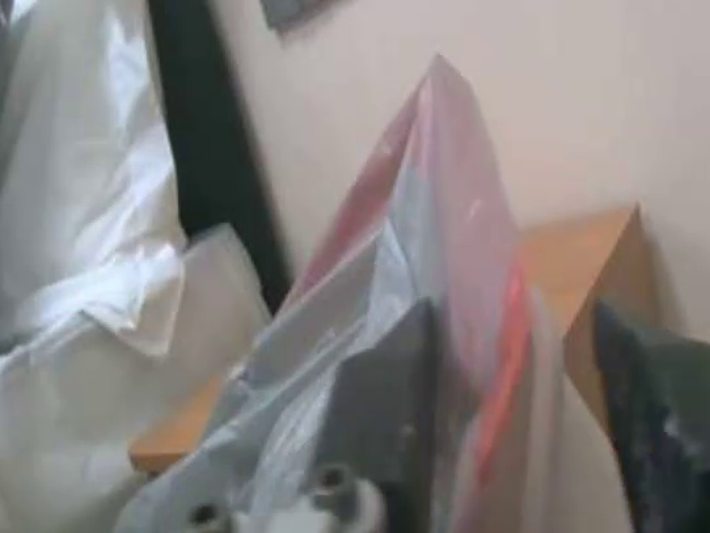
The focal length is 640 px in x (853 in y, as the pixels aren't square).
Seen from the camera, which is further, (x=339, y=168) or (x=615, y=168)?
(x=339, y=168)

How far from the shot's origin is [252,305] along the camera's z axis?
32.95 inches

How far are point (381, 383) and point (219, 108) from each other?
2.502 feet

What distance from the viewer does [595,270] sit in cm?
49.2

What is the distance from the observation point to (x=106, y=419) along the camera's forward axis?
643mm

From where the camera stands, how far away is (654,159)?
22.52 inches

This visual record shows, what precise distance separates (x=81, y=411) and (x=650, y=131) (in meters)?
0.56

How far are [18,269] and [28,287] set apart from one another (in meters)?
0.02

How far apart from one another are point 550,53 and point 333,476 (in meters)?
0.58

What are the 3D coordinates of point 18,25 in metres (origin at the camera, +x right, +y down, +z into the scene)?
(-0.347, -0.187, 0.755)

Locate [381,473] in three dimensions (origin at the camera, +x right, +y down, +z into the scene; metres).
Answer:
(0.004, 0.022, 0.090)

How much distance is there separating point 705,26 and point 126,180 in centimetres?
60.4

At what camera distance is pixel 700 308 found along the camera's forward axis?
580 millimetres

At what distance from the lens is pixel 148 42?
79.2cm

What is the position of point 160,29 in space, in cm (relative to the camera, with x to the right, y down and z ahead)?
(-22.4, -20.8, 82.3)

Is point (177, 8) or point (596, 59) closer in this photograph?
point (596, 59)

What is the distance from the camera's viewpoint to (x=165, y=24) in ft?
2.70

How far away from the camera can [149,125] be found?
774mm

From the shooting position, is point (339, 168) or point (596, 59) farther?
point (339, 168)

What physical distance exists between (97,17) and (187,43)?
0.10 m

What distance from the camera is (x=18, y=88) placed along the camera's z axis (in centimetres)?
75.7
